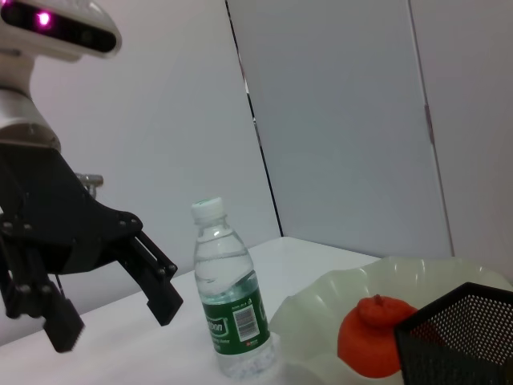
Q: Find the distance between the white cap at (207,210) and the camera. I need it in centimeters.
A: 46.6cm
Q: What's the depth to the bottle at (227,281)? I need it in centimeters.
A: 46.8cm
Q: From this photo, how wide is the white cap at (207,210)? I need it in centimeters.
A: 2.0cm
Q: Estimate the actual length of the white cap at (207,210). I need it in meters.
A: 0.030m
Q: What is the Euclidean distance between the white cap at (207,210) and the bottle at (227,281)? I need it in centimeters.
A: 7.1cm
